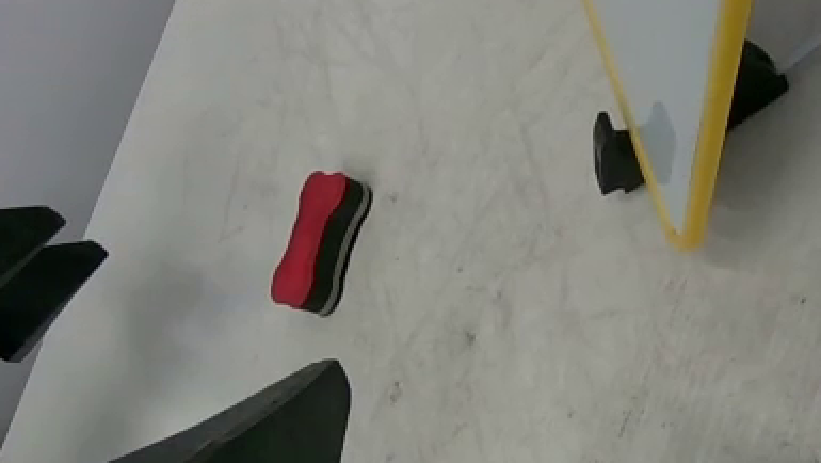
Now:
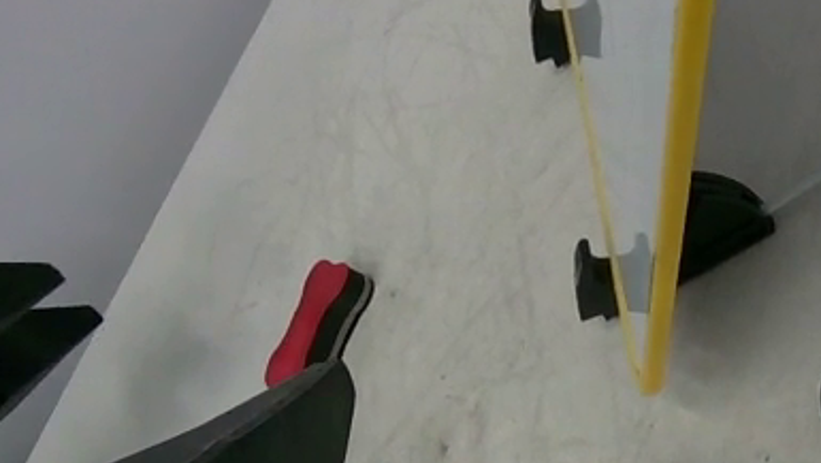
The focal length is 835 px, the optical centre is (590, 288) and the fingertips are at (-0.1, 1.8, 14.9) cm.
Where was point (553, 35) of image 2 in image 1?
out of view
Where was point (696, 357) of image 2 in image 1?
[722, 216]
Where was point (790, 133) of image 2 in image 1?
out of view
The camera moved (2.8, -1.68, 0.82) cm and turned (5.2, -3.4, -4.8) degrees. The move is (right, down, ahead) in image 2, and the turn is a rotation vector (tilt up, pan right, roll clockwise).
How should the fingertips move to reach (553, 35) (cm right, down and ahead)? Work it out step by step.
In image 1: out of view, so can't triangulate
Depth ≈ 37.8 cm
Right of the camera = (x - centre x) · depth / focal length = (553 - 590) · 37.8 / 835 = -1.7 cm
Down from the camera = (y - centre y) · depth / focal length = (35 - 288) · 37.8 / 835 = -11.5 cm
Offset = (right, down, depth) - fingertips = (-1.7, -11.5, 37.8) - (-0.1, 1.8, 14.9) = (-1.6, -13.3, 22.9) cm
Would closing now pinch that exact spot? no
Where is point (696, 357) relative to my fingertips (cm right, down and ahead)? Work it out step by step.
In image 1: (722, 216)
Lens distortion: small
Corrected for the turn = (722, 216) rotated by (-5.2, 3.4, 4.8) degrees = (775, 305)
Parallax in x = 775 - 696 = 79 px
Pixels from centre = 775 - 590 = 185 px
Depth = (focal length · move right - pixels from centre · move ahead) / parallax = (835 · 2.8 - 185 · 0.82) / 79 = (2338 - 151.7) / 79 = 2186.3 / 79 = 27.7 cm
Right of the camera = (x - centre x) · depth / focal length = (696 - 590) · 27.7 / 835 = 3.5 cm
Down from the camera = (y - centre y) · depth / focal length = (357 - 288) · 27.7 / 835 = 2.3 cm
Offset = (right, down, depth) - fingertips = (3.5, 2.3, 27.7) - (-0.1, 1.8, 14.9) = (3.6, 0.5, 12.8) cm
Would closing now pinch that exact spot? no
